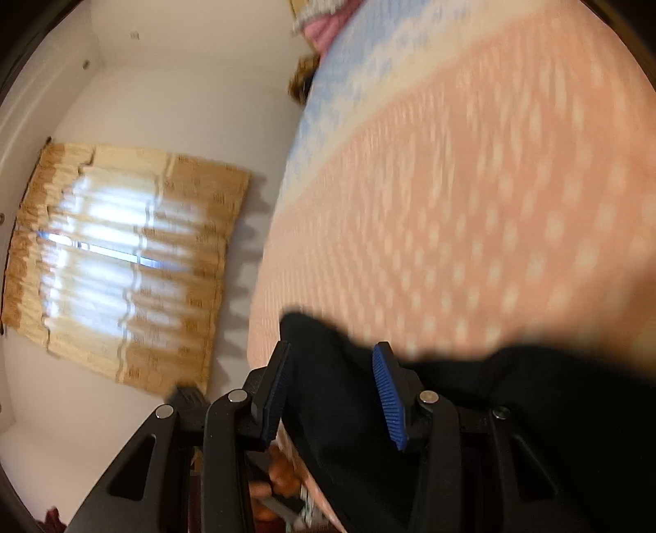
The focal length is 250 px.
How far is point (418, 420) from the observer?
2.66 inches

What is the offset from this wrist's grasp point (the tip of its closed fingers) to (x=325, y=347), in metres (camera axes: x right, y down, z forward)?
(-0.005, 0.018, 0.074)

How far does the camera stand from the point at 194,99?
126.5cm

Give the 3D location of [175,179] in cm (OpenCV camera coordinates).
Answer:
(-96.1, -63.3, 126.2)

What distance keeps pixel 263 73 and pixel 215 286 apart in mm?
1610

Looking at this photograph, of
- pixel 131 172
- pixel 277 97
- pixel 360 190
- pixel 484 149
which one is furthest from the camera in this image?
pixel 277 97

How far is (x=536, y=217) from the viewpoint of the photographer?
81 millimetres

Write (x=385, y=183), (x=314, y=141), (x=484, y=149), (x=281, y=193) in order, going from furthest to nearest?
1. (x=281, y=193)
2. (x=314, y=141)
3. (x=385, y=183)
4. (x=484, y=149)

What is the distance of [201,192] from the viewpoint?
133.3 cm

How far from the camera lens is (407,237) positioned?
0.563 ft

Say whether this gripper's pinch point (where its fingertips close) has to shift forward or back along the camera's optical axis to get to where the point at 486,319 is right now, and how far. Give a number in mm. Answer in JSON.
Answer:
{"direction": "back", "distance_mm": 28}

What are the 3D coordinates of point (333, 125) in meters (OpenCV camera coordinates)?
(0.005, -0.275, 0.386)

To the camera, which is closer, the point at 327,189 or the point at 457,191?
the point at 457,191

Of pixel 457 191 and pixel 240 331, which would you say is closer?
pixel 457 191

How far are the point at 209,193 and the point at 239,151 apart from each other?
35.9cm

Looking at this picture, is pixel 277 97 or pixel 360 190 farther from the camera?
pixel 277 97

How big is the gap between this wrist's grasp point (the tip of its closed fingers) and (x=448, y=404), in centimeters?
7.1

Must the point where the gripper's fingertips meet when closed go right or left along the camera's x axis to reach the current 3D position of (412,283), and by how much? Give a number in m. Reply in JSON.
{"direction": "right", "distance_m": 0.051}

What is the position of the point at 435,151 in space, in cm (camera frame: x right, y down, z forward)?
(7.6, -9.4, 15.4)

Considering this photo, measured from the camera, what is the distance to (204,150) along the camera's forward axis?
134.3 cm

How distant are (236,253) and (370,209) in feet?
4.582

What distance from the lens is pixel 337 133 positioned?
355 millimetres

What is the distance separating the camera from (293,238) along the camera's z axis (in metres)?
0.437

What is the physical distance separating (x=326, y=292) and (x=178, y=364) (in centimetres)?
145.0

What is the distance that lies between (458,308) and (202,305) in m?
1.491

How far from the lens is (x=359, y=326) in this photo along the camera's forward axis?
198mm

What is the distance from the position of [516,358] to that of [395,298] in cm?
9.7
